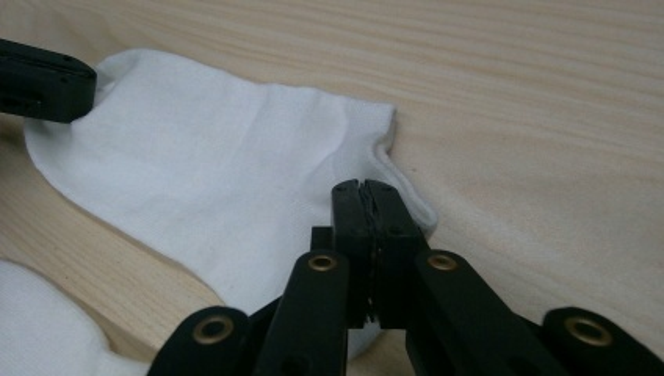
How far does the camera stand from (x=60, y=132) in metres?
0.155

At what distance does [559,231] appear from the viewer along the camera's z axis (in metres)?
0.103

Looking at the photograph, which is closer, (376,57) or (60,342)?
(60,342)

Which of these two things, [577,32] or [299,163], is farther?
[577,32]

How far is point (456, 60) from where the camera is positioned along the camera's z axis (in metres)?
0.140

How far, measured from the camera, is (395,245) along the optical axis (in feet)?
0.242

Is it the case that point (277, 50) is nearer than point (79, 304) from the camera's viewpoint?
No

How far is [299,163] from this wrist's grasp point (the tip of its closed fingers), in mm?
24

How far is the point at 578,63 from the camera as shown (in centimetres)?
12.8

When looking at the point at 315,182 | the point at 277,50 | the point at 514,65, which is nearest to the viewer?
the point at 315,182

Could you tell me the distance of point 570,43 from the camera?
0.133m

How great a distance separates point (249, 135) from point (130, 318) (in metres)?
0.077

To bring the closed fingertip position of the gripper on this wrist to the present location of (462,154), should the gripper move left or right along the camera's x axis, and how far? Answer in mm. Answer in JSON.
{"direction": "right", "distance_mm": 38}

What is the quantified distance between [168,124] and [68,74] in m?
0.049

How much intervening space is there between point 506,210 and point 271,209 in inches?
2.95

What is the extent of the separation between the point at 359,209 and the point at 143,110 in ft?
0.380

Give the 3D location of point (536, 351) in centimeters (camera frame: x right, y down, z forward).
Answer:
(2.9, 2.3, 4.8)

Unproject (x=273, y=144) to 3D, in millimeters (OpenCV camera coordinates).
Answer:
(-21, -15, 123)

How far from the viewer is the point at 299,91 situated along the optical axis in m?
0.131

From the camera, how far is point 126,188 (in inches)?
5.25

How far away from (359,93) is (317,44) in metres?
0.037

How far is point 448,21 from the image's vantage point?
0.492 ft

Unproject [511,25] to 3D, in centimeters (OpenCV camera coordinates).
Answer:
(7.6, -6.8, 14.2)

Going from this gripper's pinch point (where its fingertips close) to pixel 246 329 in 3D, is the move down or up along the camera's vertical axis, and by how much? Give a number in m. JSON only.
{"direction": "down", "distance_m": 0.017}

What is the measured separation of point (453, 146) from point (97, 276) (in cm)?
14.0

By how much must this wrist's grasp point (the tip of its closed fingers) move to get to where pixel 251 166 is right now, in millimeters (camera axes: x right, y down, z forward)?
(-37, -14, 8)

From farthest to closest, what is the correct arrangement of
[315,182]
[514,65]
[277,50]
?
1. [277,50]
2. [514,65]
3. [315,182]
